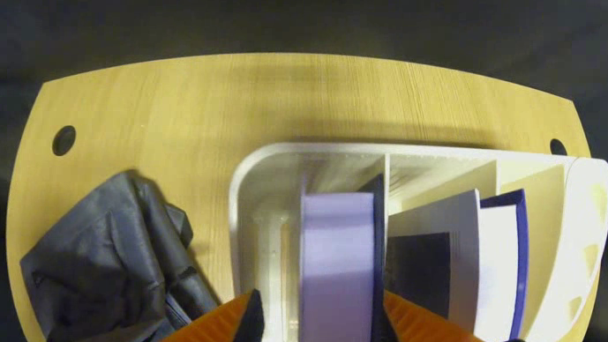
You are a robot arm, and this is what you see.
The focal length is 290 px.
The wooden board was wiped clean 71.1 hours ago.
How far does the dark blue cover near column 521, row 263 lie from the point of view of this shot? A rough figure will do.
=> Roughly 0.09 m.
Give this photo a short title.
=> Plastic organizer on a wooden surface
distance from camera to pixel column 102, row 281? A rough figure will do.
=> Close to 0.24 m.
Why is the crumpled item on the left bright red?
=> It isn't red; it's dark grey.
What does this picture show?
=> A gripper with orange fingers reaches toward a cream plastic holder with book-like items in its slots, on a wooden surface beside a crumpled dark cloth-like item.
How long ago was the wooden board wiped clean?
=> 71.1 hours ago
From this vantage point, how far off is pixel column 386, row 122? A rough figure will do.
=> Estimated at 0.37 m.
